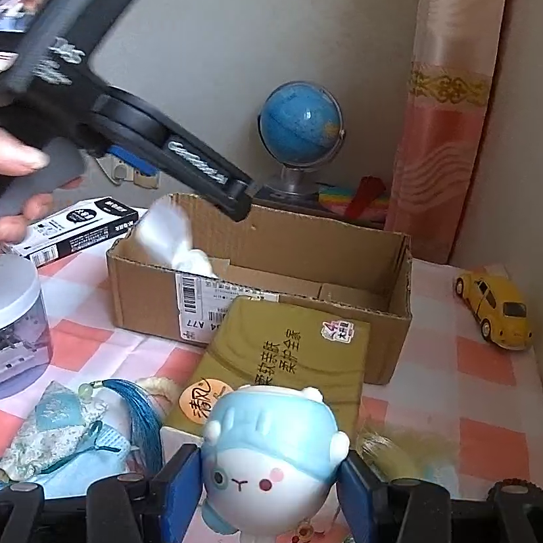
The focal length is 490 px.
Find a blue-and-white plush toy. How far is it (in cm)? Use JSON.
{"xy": [274, 444], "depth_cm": 12.3}
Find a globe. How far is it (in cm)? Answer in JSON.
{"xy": [300, 121], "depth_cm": 104.6}
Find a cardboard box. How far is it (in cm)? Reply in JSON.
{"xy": [351, 272], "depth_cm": 45.2}
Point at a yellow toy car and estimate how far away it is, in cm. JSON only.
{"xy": [493, 299], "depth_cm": 42.6}
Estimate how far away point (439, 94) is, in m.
0.750
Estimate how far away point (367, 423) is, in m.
0.324
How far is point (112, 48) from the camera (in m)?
1.207
